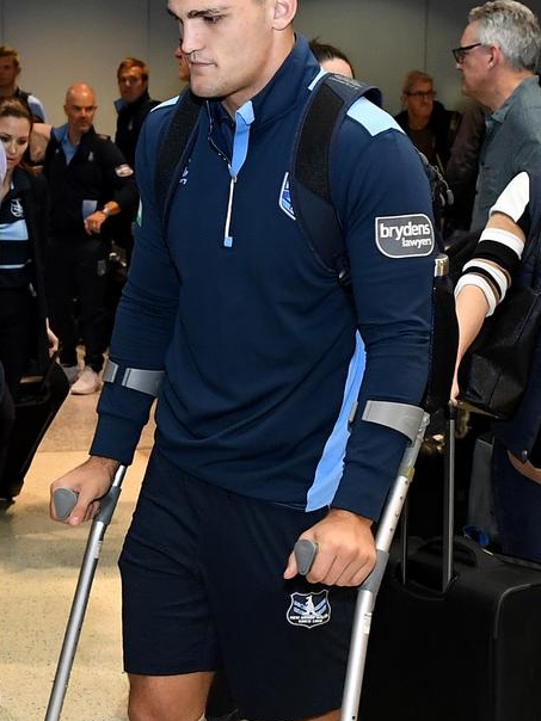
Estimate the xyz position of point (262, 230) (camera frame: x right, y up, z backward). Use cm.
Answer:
(-1, 19, -226)

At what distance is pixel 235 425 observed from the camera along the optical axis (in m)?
2.34

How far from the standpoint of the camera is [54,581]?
17.0 feet

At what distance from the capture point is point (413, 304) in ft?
7.25

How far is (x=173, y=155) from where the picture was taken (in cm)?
241

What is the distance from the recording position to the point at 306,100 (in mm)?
2296

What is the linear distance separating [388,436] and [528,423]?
97 centimetres

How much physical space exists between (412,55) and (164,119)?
11957 millimetres

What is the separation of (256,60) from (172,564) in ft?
2.62

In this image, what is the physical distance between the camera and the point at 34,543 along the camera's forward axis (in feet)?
18.6

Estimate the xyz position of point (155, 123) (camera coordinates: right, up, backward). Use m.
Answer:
(-0.19, 0.38, -2.47)

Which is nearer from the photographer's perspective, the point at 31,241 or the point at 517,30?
the point at 517,30

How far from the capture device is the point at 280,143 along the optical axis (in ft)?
7.51

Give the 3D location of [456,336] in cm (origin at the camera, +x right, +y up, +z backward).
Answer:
(29, 4, -237)

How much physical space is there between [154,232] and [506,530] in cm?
117

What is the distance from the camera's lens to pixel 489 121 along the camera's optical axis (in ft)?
15.5

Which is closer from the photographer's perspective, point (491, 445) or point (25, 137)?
point (491, 445)

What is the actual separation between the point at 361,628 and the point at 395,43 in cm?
1231

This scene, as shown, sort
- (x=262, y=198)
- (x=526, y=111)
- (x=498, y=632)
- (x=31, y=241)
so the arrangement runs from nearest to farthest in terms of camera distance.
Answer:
1. (x=262, y=198)
2. (x=498, y=632)
3. (x=526, y=111)
4. (x=31, y=241)

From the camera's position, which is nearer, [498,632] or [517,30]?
[498,632]

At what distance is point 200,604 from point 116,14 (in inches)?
447

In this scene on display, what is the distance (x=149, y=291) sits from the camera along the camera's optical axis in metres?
2.57

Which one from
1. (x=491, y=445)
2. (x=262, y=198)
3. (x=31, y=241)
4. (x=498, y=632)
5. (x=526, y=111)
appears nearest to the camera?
(x=262, y=198)
